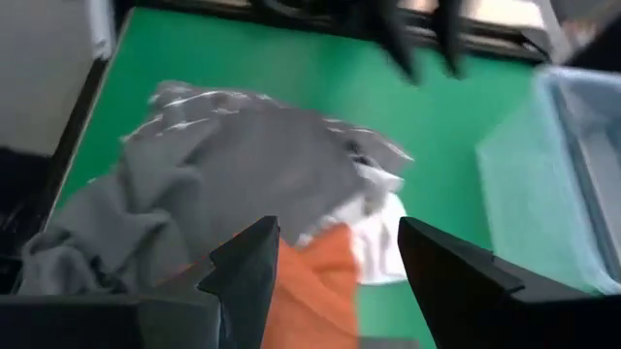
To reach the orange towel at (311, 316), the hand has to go left.
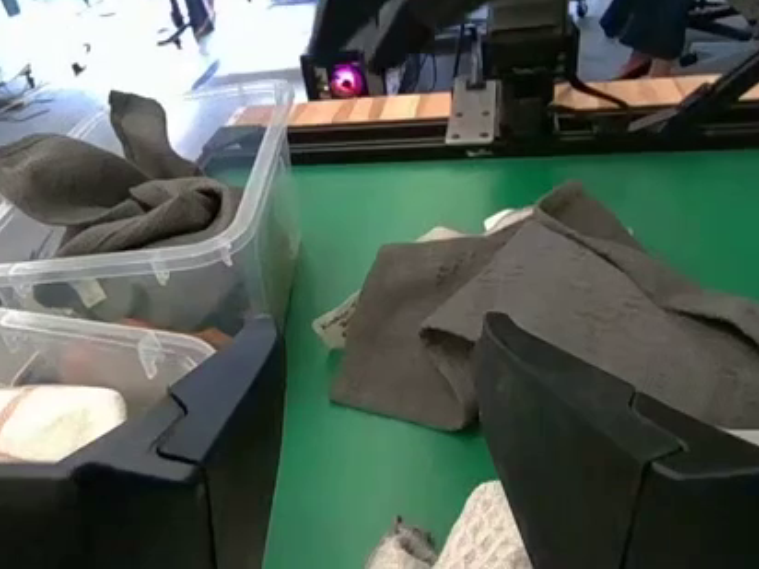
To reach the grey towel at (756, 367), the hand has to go right.
